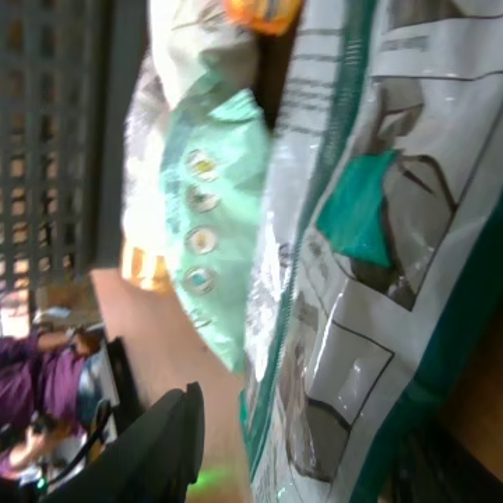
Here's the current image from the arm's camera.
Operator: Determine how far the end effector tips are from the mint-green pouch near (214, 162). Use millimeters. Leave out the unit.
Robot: 115
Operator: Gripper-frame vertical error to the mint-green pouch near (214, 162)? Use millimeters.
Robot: up by 27
